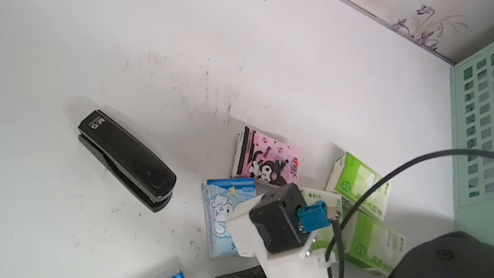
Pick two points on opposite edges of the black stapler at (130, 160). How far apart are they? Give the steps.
Actual size ≈ 10.4 cm
Opposite edges: (87, 117), (169, 199)
Size in the image = √((169 - 87)² + (199 - 117)²) = 116 px
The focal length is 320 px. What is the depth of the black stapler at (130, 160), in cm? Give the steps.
Depth = focal length · actual size / size in the image = 320 · 10.4 / 116 = 28.7 cm
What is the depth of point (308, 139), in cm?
41.5
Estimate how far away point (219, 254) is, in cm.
31.1
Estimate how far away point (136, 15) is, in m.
0.378
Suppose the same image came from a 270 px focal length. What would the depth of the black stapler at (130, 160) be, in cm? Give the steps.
Depth = focal length · actual size / size in the image = 270 · 10.4 / 116 = 24.2 cm
